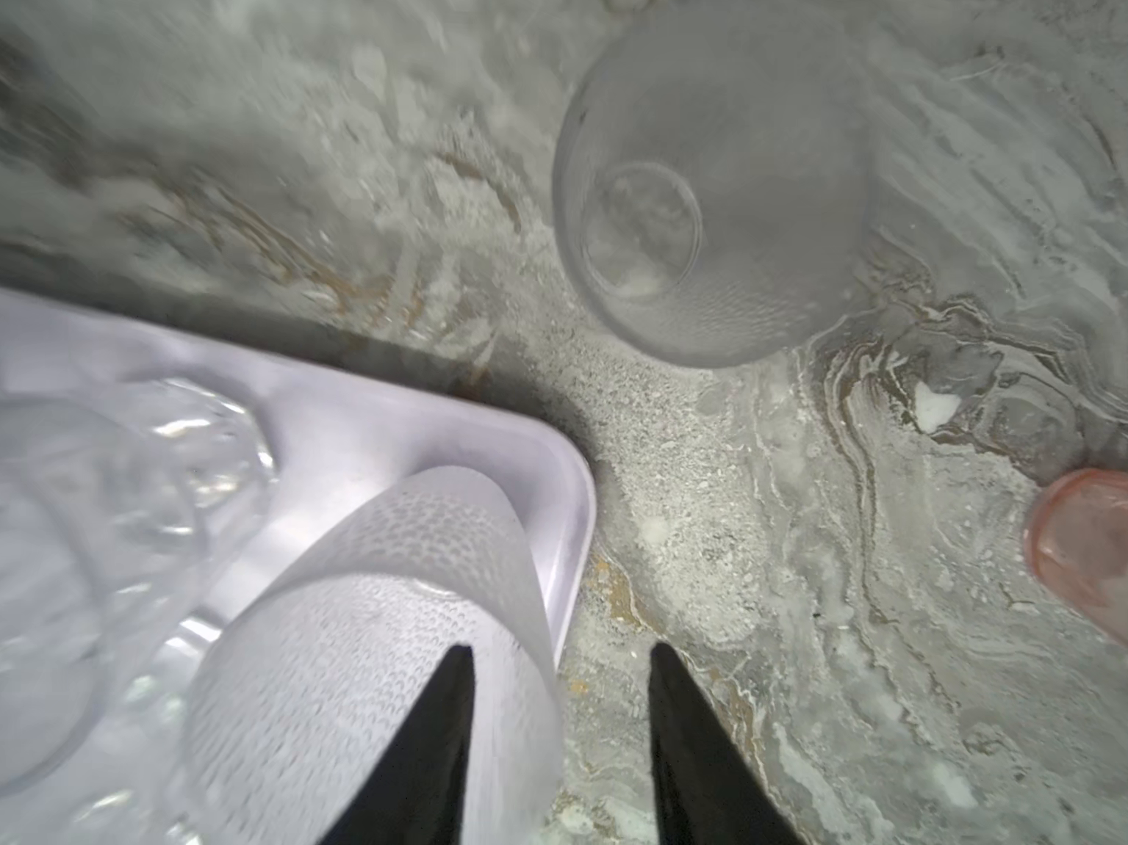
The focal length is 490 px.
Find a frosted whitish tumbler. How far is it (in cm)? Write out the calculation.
Pixel: (710, 176)
Endpoints: (553, 195), (870, 173)
Span in the image = sqrt((870 - 553)**2 + (195 - 173)**2) = 318 px
Physical span ~ 12.5 cm
Depth = focal length * physical span / span in the image = 490 * 12.5 / 318 = 19.3 cm
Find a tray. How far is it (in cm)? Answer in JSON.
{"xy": [353, 430], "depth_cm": 18.7}
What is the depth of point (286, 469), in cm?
18.8
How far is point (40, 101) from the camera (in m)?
0.17
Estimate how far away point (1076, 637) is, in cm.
23.5
